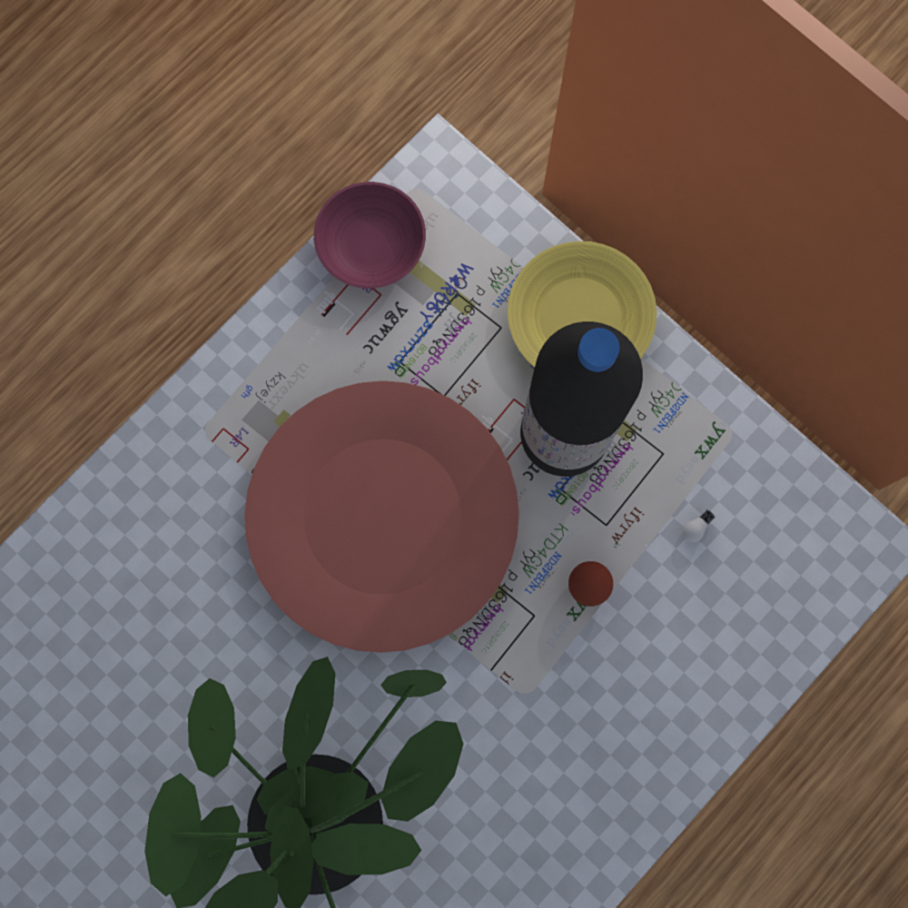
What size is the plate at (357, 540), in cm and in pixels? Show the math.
True size: about 26.1 cm
Edges: (285, 613), (477, 420)
Size in the image = sqrt((477 - 285)^2 + (613 - 420)^2) = 272 px
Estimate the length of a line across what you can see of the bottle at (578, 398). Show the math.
True size: about 8.5 cm
Edges: (533, 372), (621, 424)
Size in the image = sqrt((621 - 533)^2 + (424 - 372)^2) = 102 px
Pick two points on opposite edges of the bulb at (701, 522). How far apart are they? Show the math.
True size: about 3.7 cm
Edges: (686, 538), (712, 512)
Size in the image = sqrt((712 - 686)^2 + (538 - 512)^2) = 37 px
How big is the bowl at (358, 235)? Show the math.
True size: about 11.1 cm
Edges: (313, 235), (425, 235)
Size in the image = 425 - 313 = 112 px
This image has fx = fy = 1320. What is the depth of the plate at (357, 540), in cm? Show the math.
Depth = focal length * true size / size in the image = 1320 * 26.1 / 272 = 126.7 cm
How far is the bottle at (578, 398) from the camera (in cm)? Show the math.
Depth = focal length * true size / size in the image = 1320 * 8.5 / 102 = 110.0 cm
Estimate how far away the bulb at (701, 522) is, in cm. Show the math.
Depth = focal length * true size / size in the image = 1320 * 3.7 / 37 = 132.0 cm
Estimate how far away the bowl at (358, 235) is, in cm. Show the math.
Depth = focal length * true size / size in the image = 1320 * 11.1 / 112 = 130.8 cm
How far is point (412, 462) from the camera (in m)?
1.286
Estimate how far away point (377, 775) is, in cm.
123.3
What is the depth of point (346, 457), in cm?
128.7
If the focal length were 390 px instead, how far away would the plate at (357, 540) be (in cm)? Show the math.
Depth = focal length * true size / size in the image = 390 * 26.1 / 272 = 37.4 cm
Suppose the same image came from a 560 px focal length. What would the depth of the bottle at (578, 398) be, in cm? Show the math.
Depth = focal length * true size / size in the image = 560 * 8.5 / 102 = 46.7 cm
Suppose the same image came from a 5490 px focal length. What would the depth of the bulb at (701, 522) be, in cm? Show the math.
Depth = focal length * true size / size in the image = 5490 * 3.7 / 37 = 549.0 cm
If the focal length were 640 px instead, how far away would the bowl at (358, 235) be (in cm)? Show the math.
Depth = focal length * true size / size in the image = 640 * 11.1 / 112 = 63.4 cm
